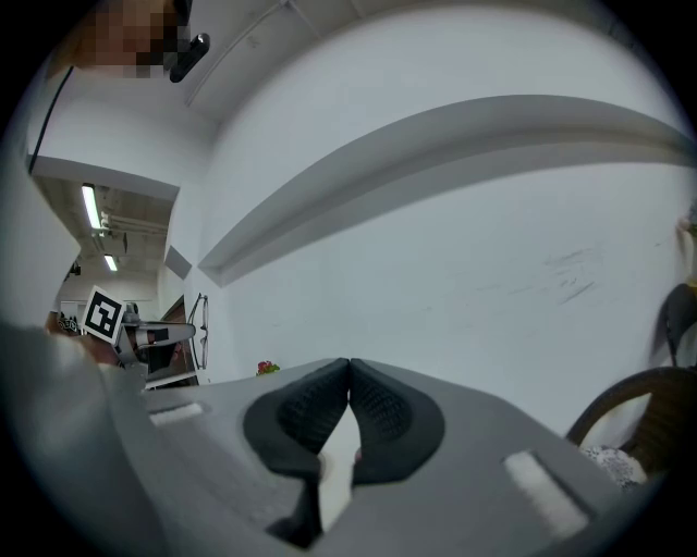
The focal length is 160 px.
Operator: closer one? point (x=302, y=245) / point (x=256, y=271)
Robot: point (x=302, y=245)
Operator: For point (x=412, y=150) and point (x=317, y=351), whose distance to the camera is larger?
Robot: point (x=317, y=351)
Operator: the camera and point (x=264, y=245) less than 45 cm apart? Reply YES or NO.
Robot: NO
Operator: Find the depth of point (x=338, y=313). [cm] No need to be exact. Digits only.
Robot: 55
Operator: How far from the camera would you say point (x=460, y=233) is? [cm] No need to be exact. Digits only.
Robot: 40
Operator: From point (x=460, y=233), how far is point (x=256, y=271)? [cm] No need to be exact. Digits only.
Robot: 88
